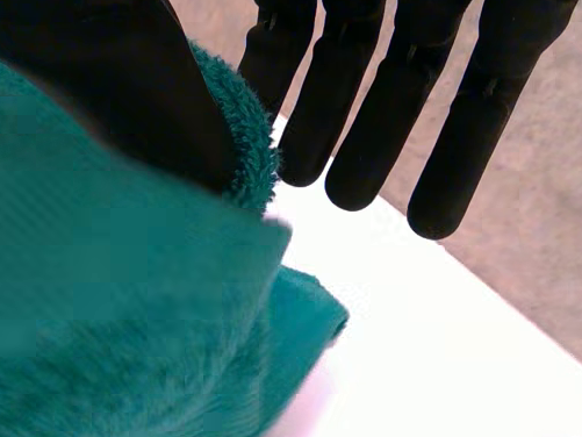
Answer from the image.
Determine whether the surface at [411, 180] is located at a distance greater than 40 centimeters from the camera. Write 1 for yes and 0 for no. 1
